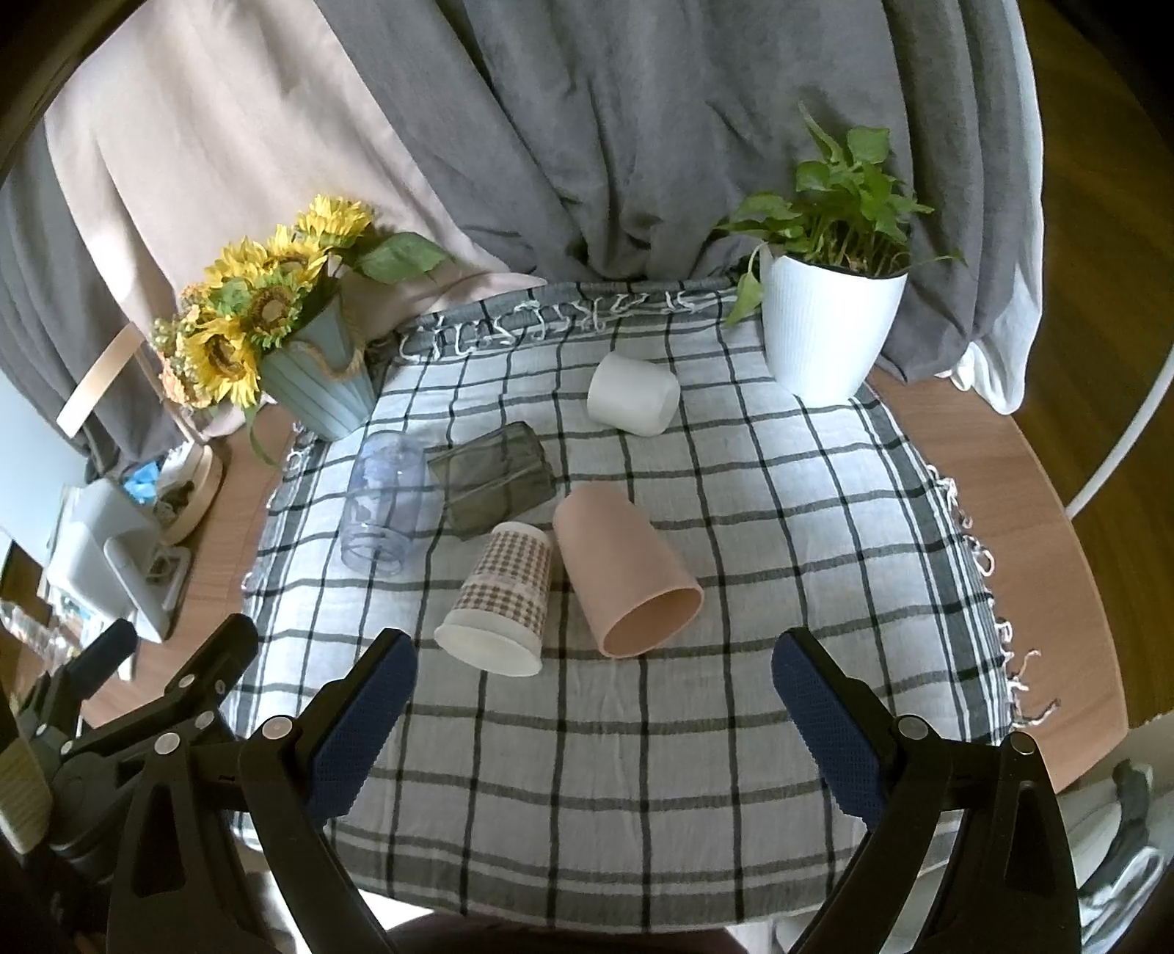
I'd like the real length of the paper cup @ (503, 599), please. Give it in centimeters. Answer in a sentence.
The estimate for the length of the paper cup @ (503, 599) is 10.7 cm.
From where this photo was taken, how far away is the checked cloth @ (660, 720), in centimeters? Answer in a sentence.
The estimated depth of the checked cloth @ (660, 720) from the camera is 26.9 cm.
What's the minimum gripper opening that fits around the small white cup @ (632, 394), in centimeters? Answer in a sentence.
For the small white cup @ (632, 394), the width is 7.9 cm.
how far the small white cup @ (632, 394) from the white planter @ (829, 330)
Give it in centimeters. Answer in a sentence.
The real-world distance between the small white cup @ (632, 394) and the white planter @ (829, 330) is approximately 18.2 cm.
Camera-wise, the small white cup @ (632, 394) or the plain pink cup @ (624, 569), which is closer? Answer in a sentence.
Of the small white cup @ (632, 394) and the plain pink cup @ (624, 569), the one in front from the camera's view is the plain pink cup.
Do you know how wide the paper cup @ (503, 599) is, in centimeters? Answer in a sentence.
In reality, the paper cup @ (503, 599) is 5.8 cm wide.
